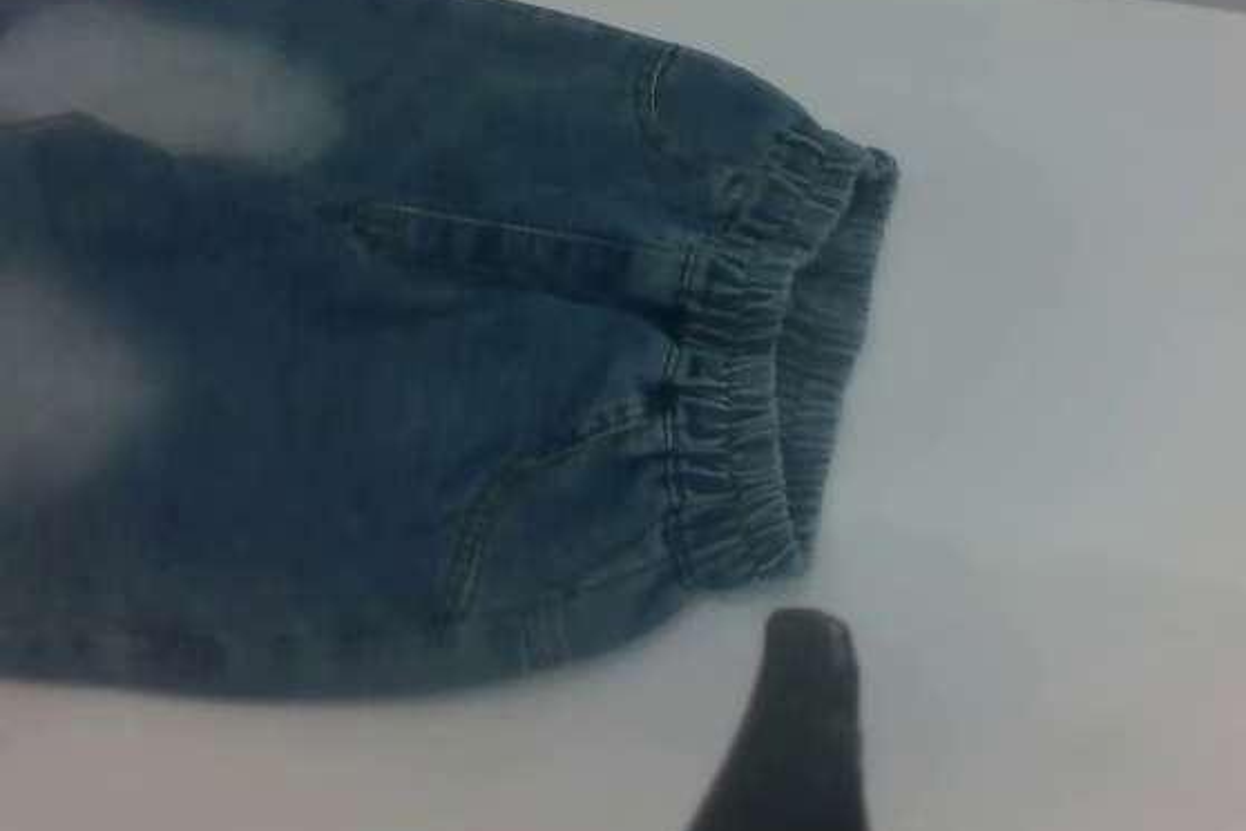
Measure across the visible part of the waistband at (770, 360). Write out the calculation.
Physical size ≈ 6.5 cm
Endpoints: (682, 341), (847, 377)
Size in pixels = √((847 - 682)² + (377 - 341)²) = 169 px
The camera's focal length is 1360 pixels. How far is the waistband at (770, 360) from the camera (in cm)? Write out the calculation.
Distance = focal length · physical size / size in pixels = 1360 · 6.5 / 169 = 52.3 cm
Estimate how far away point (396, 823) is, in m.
0.41
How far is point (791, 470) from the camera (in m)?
0.49
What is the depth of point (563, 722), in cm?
43.3
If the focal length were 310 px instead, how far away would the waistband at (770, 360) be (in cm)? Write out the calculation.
Distance = focal length · physical size / size in pixels = 310 · 6.5 / 169 = 11.9 cm
